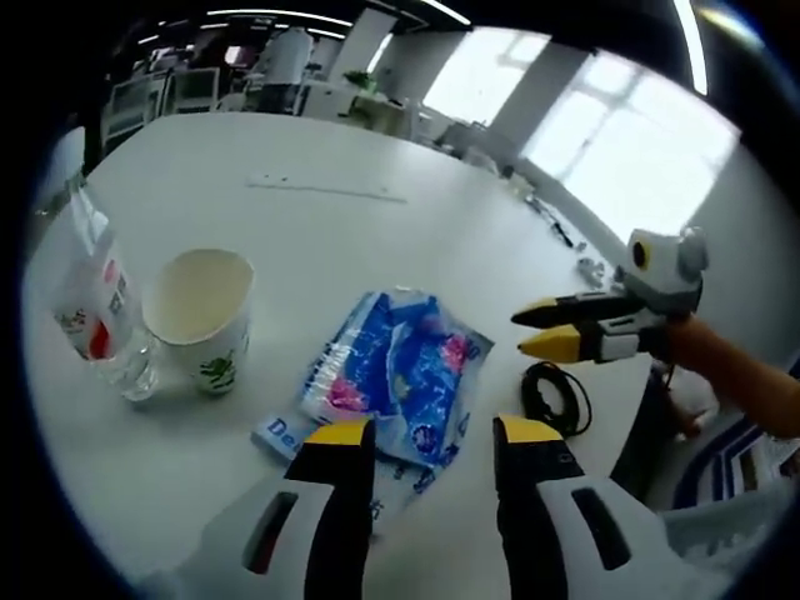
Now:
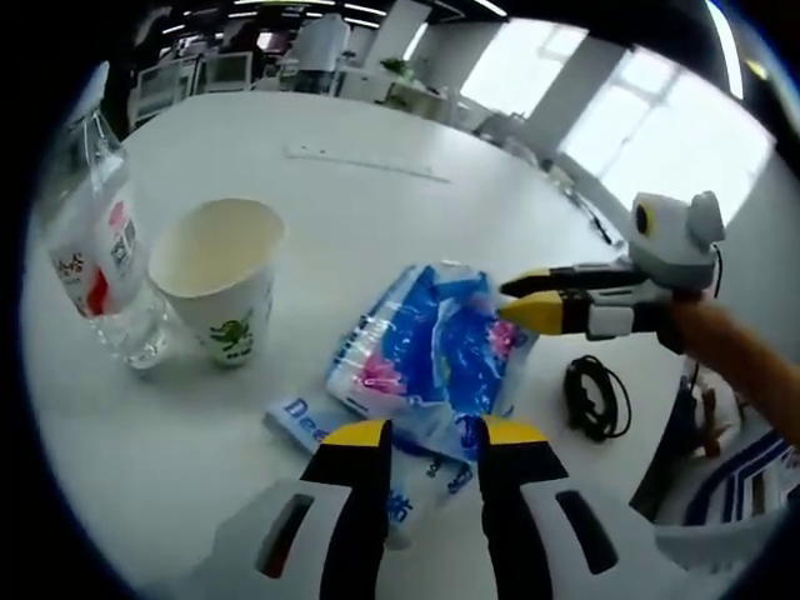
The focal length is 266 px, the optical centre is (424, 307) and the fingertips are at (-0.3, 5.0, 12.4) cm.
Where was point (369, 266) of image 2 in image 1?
[331, 295]
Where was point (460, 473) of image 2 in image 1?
[423, 475]
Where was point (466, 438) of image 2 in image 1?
[425, 444]
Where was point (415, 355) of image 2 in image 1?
[374, 376]
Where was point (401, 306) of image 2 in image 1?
[360, 332]
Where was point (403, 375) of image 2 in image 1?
[364, 394]
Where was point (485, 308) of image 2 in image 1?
[438, 328]
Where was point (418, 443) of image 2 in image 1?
[382, 450]
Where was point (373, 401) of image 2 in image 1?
[340, 418]
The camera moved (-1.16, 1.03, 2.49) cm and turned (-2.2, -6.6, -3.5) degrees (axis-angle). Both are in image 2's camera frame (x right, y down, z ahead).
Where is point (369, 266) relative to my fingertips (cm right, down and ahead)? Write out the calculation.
In image 1: (331, 295)
Lens distortion: small
Without the rotation = (331, 295) rotated by (2.2, 6.6, 3.5) degrees = (365, 281)
Shift in y = 281 - 266 = 15 px
Pixels from centre = 281 - 307 = -26 px
Depth = (focal length * move down - pixels from centre * move ahead) / shift = (266 * 1.03 - (-26) * 2.49) / 15 = (273.98 - (-64.74)) / 15 = 338.72 / 15 = 22.6 cm
Right of the camera: about -4.8 cm
Down from the camera: about -3.6 cm
From the fingertips = (right, down, depth) - fingertips = (-4.8, -3.6, 22.6) - (-0.3, 5.0, 12.4) = (-4.5, -8.6, 10.2) cm
Between the fingers? no
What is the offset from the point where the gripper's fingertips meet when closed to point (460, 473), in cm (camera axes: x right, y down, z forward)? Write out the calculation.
In image 1: (423, 475)
Lens distortion: too large to triangulate
Estimated depth: about 14.5 cm
Right of the camera: about 2.3 cm
Down from the camera: about 10.5 cm
From the fingertips = (right, down, depth) - fingertips = (2.3, 10.5, 14.5) - (-0.3, 5.0, 12.4) = (2.6, 5.5, 2.1) cm
Between the fingers? no
